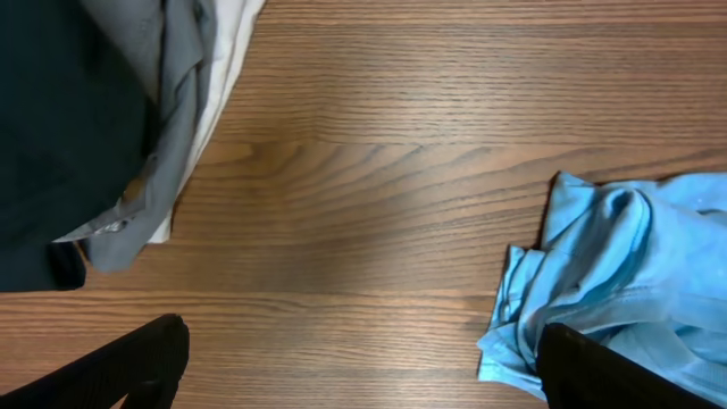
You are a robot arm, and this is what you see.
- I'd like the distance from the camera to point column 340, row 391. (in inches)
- 12.7 inches
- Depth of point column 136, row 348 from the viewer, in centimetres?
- 7.5 centimetres
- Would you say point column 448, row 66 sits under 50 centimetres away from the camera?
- yep
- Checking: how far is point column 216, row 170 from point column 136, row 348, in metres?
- 0.236 metres
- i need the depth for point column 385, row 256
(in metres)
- 0.304 metres
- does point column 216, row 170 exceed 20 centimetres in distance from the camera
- yep
